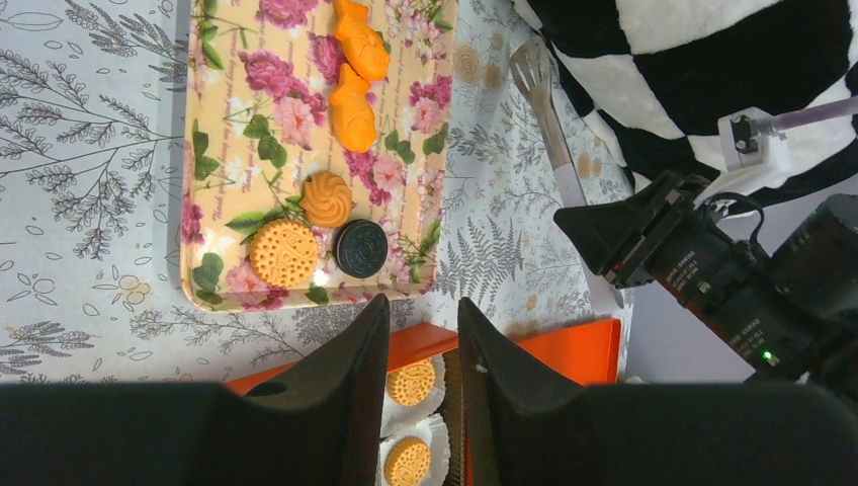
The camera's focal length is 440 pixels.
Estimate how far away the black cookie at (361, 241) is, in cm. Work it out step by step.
True size ≈ 4.5 cm
Endpoints: (361, 220), (361, 277)
Size in the image = 277 - 220 = 57 px
Depth = focal length × true size / size in the image = 440 × 4.5 / 57 = 34.7 cm
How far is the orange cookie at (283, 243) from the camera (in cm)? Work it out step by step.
True size ≈ 4.7 cm
Endpoints: (283, 220), (283, 287)
Size in the image = 287 - 220 = 67 px
Depth = focal length × true size / size in the image = 440 × 4.7 / 67 = 30.9 cm
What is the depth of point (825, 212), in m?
0.237
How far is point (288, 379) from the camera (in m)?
0.079
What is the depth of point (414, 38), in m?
0.373
